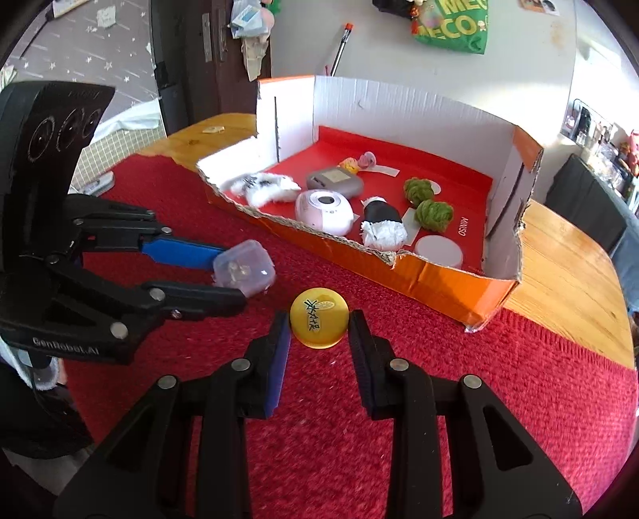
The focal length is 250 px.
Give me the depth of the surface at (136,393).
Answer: Approximately 107 millimeters
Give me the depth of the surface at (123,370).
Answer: Approximately 114 millimeters
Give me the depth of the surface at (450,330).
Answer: Approximately 152 millimeters
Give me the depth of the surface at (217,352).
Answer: Approximately 135 millimeters
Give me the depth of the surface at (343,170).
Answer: Approximately 241 millimeters
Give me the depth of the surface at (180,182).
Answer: Approximately 277 millimeters
